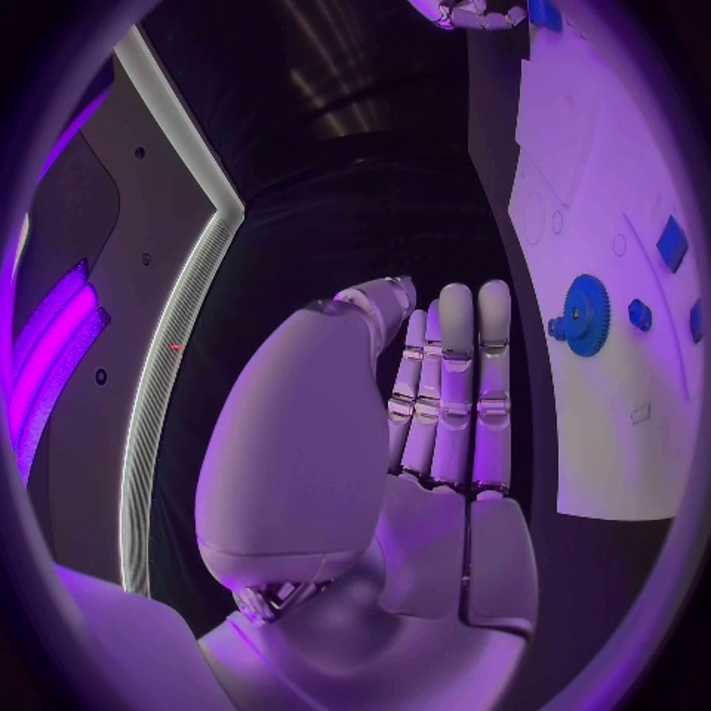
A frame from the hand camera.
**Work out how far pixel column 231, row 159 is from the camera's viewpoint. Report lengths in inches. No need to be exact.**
~44 in

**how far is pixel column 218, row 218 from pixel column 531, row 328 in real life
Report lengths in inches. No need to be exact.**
~72 in

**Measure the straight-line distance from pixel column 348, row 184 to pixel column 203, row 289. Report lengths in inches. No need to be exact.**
~45 in

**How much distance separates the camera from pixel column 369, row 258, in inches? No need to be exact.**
~31 in

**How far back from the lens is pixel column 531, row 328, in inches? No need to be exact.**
~10 in

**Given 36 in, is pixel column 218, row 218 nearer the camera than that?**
No

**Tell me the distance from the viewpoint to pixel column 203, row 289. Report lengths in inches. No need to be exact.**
~45 in

